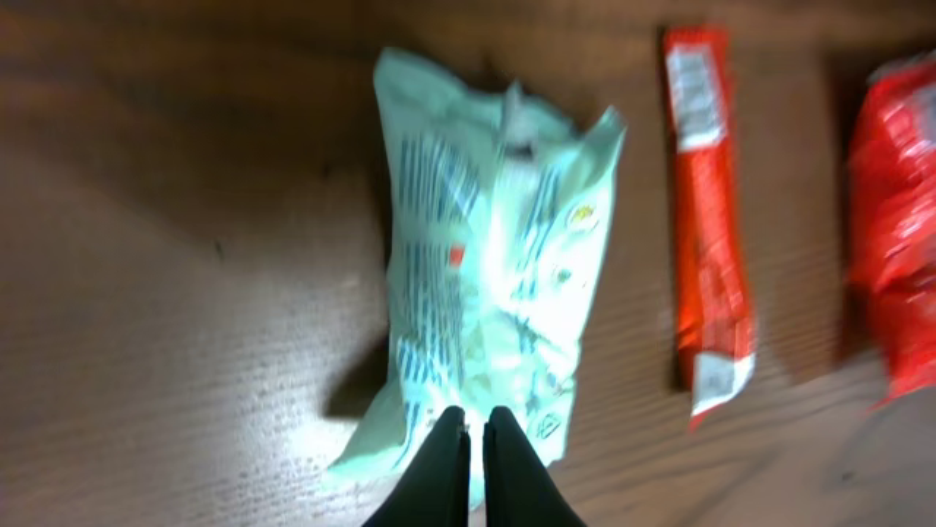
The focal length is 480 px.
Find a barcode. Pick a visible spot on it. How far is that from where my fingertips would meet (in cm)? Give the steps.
Where the fingertips would meet: at (467, 432), depth ≈ 9.5 cm
Barcode: at (693, 94), depth ≈ 16.8 cm
Forward = object depth - fingertip depth = 16.8 - 9.5 = 7.3 cm
Right of the fingertips ≈ 8.0 cm
Down from the fingertips ≈ -9.4 cm
Distance = √(forward² + right² + down²) = √(7.3² + 8.0² + (-9.4)²) = 14.3 cm
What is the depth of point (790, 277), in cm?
21.2
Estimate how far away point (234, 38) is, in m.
0.127
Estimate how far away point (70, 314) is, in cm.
12.9
